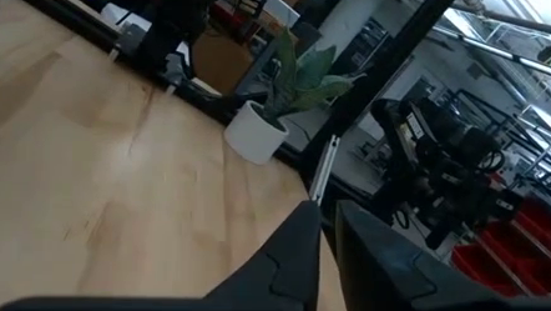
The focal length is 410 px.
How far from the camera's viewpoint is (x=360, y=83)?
780 millimetres

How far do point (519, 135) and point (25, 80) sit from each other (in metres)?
4.909

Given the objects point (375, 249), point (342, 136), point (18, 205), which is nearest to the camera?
point (375, 249)

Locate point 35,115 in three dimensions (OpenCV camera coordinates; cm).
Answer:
(-24.4, -4.1, 42.1)

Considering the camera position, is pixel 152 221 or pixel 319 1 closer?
pixel 152 221

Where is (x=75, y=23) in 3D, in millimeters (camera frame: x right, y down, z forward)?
(-328, -217, 672)

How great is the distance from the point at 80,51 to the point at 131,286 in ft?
1.445

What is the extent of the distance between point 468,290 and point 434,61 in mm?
4939

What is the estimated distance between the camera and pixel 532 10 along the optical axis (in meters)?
4.280

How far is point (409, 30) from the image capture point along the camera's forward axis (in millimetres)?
741

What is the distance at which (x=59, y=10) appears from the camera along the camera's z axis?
661 millimetres

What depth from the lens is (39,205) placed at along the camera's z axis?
1.077 feet

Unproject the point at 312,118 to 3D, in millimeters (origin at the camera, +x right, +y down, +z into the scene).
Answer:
(78, -79, 847)

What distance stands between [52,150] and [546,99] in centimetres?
524.5

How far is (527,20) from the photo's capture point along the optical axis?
4.270 m

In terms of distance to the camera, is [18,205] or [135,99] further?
[135,99]

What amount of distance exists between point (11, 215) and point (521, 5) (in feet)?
17.267

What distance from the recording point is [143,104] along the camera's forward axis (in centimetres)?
62.2

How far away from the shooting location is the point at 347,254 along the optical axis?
3.58 inches

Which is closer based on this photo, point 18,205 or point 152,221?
point 18,205

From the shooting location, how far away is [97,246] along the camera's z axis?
0.334 meters

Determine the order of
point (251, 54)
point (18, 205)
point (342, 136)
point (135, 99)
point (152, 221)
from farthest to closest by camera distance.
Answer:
1. point (251, 54)
2. point (342, 136)
3. point (135, 99)
4. point (152, 221)
5. point (18, 205)

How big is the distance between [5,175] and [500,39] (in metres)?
5.233
